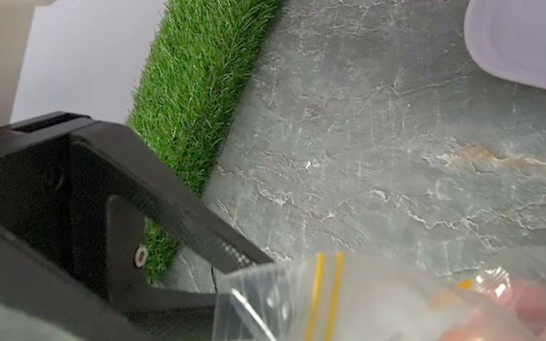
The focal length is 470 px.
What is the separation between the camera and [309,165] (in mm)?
364

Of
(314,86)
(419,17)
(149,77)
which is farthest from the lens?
(149,77)

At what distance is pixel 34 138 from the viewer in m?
0.134

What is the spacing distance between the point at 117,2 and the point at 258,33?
0.908 ft

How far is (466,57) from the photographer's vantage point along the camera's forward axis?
282 millimetres

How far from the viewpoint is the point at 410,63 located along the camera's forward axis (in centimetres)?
31.0

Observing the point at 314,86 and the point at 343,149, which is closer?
the point at 343,149

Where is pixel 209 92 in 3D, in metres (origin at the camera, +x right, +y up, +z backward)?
(-0.057, 0.068, -0.422)

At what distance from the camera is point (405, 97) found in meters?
0.310

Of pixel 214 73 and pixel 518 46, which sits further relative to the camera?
pixel 214 73

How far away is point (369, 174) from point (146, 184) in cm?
21.1

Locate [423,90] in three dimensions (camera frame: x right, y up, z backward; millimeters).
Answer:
(97, 50, -300)

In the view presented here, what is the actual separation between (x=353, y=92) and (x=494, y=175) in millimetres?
119

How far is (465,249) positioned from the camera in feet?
0.875

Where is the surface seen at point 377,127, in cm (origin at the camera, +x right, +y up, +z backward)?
(7.1, 3.0, -32.3)

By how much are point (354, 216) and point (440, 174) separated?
0.218 feet

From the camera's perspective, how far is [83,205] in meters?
0.144

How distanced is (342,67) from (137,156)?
9.52 inches

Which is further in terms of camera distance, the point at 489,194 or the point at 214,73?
the point at 214,73

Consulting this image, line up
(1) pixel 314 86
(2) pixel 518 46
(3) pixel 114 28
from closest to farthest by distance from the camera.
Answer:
(2) pixel 518 46 < (1) pixel 314 86 < (3) pixel 114 28

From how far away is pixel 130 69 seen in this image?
63.7cm

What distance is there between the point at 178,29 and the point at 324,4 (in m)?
0.168

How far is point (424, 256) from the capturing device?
285mm
